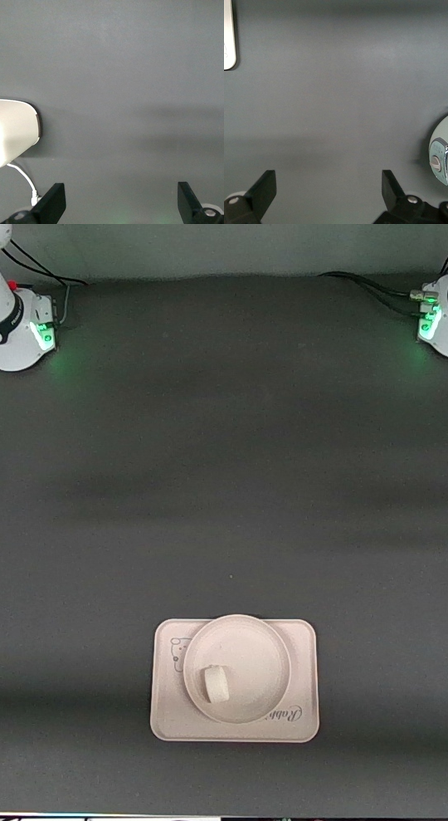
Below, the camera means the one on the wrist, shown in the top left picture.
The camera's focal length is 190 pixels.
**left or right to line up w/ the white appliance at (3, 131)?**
Confirmed: left.

